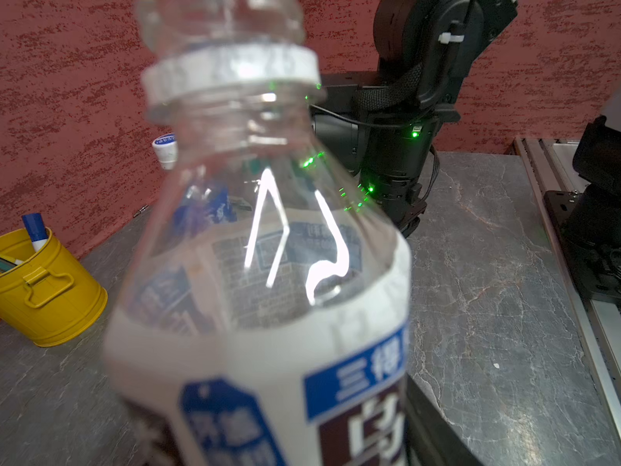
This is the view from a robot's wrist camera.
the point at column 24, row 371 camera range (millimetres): 319
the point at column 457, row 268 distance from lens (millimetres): 352
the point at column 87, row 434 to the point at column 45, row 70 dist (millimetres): 492
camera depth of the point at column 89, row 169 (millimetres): 486
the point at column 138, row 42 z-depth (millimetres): 530
